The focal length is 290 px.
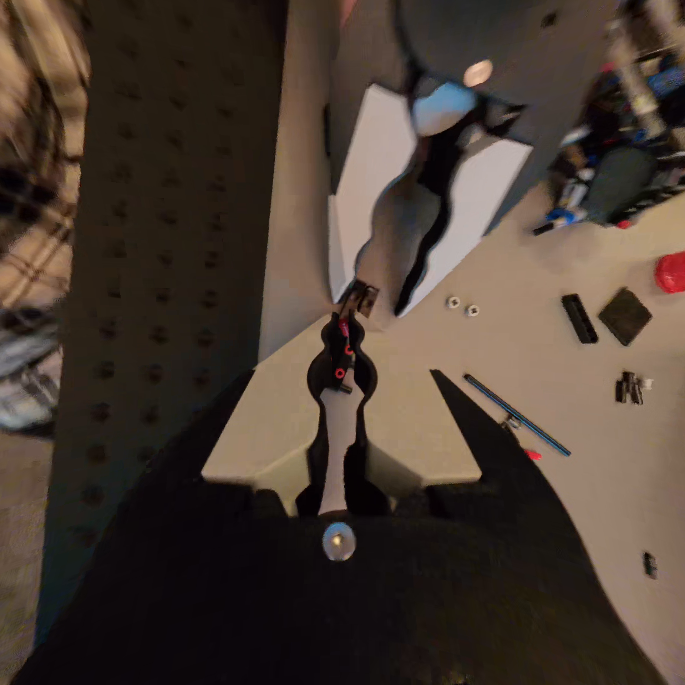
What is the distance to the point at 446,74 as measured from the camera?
102 millimetres

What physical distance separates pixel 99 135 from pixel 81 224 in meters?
0.049

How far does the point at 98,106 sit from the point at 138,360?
13.7 centimetres

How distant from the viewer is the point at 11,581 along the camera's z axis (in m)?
0.776

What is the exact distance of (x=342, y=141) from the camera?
0.118m

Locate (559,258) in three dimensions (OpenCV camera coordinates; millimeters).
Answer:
(159, -61, 211)

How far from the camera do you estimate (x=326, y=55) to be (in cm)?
19.0

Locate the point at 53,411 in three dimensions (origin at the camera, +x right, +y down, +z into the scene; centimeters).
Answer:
(-25.7, 6.1, 25.5)

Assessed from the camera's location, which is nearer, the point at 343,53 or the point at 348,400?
the point at 343,53

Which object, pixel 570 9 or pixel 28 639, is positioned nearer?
pixel 570 9

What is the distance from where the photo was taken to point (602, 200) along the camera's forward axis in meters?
0.186

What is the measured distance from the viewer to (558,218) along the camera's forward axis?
0.650 ft

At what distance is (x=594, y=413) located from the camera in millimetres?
212

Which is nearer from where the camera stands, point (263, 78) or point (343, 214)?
point (343, 214)

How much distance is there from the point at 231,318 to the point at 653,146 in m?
0.248

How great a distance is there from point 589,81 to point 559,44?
20 millimetres

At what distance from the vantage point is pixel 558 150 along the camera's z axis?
0.396ft
